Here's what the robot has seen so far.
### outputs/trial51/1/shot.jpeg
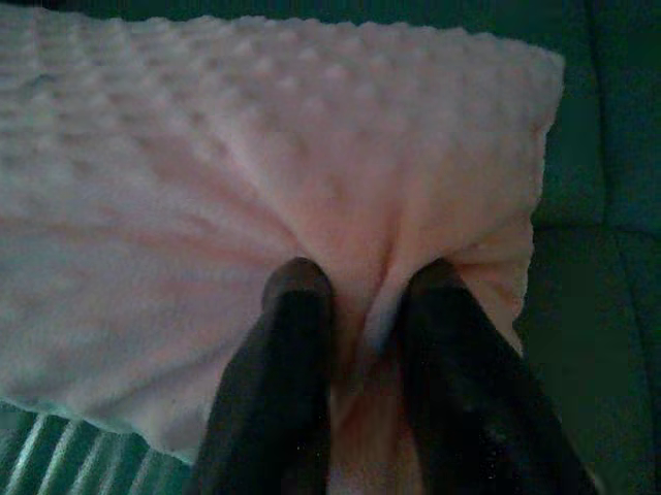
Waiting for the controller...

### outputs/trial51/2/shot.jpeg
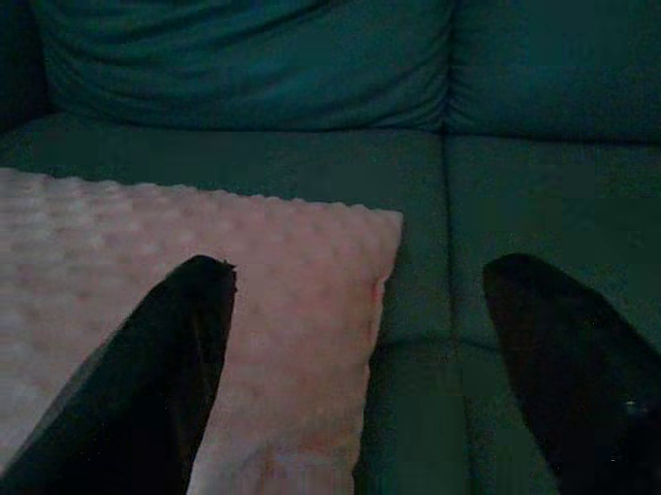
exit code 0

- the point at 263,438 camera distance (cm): 15.2
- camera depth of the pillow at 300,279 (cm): 20.8
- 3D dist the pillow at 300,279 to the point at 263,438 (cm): 7.9
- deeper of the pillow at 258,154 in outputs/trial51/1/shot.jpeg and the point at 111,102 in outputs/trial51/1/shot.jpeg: point at 111,102 in outputs/trial51/1/shot.jpeg
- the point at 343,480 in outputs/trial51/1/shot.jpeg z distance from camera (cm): 7.9
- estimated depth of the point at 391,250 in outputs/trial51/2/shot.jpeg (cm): 25.3
